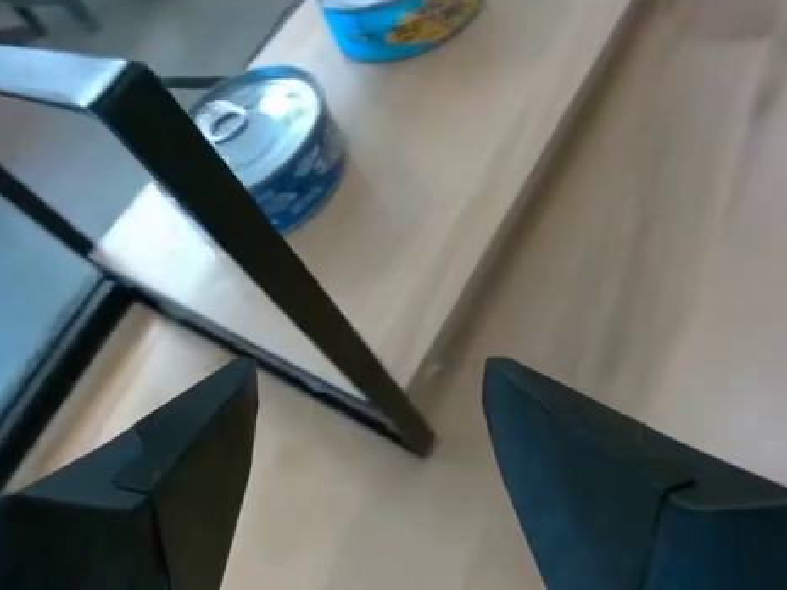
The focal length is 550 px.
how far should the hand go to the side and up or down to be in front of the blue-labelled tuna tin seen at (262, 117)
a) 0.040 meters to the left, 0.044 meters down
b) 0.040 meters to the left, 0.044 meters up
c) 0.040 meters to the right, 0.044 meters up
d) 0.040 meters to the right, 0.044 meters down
b
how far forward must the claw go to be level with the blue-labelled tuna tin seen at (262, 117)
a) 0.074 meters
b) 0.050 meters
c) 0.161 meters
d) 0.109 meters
c
